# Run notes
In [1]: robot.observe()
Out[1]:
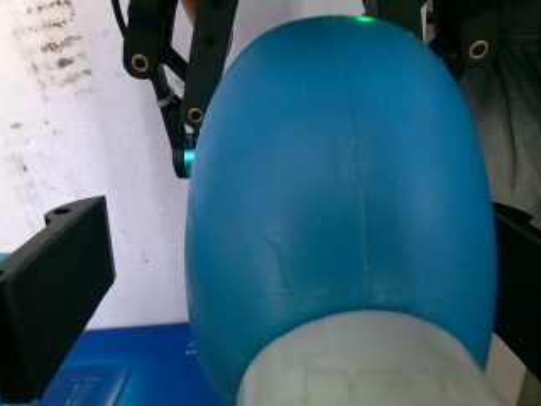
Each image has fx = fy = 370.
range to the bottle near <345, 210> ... 0.047m
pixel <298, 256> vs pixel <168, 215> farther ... pixel <168, 215>
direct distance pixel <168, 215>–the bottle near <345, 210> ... 0.252m
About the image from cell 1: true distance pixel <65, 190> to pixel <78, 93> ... 0.075m
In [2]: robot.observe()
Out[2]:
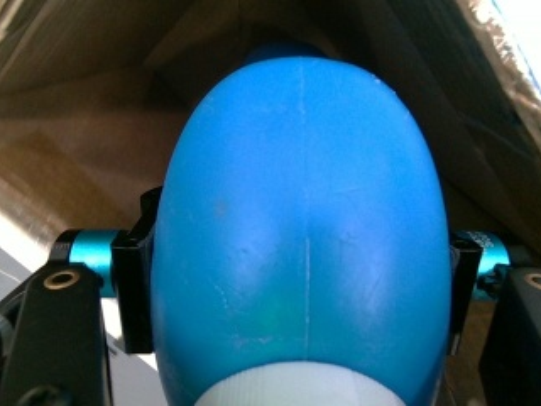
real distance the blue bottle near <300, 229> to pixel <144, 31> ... 0.141m
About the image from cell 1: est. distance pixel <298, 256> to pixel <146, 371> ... 0.262m
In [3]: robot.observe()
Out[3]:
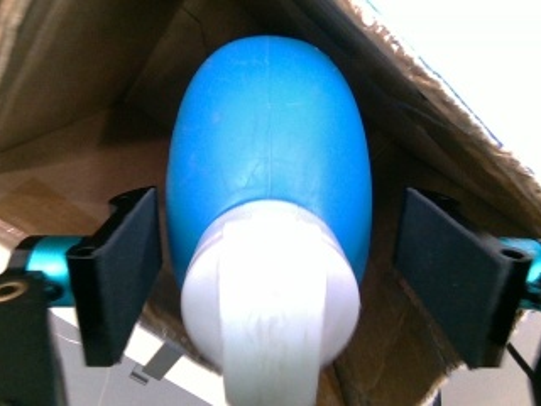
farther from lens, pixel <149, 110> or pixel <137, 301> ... pixel <149, 110>
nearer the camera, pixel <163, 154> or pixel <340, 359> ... pixel <340, 359>
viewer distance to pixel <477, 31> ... 0.233m
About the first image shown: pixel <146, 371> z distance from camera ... 0.270m
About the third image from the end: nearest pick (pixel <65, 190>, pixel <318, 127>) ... pixel <318, 127>
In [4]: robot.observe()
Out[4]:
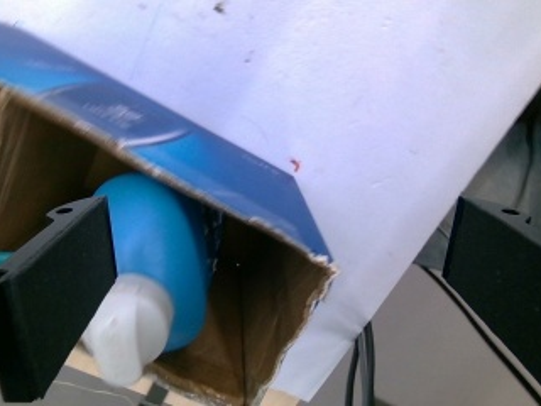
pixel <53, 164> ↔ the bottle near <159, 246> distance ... 0.105m
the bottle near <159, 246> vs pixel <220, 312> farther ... pixel <220, 312>
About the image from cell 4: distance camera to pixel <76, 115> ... 0.140m
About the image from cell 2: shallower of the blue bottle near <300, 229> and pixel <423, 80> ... the blue bottle near <300, 229>
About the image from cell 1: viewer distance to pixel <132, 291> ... 0.306m
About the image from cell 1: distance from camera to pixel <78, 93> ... 0.246m
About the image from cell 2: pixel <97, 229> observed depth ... 0.079m
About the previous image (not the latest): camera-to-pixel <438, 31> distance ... 0.232m
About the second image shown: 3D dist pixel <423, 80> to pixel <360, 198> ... 0.063m
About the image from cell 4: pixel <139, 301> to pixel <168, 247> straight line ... 0.028m
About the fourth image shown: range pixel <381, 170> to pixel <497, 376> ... 1.313m
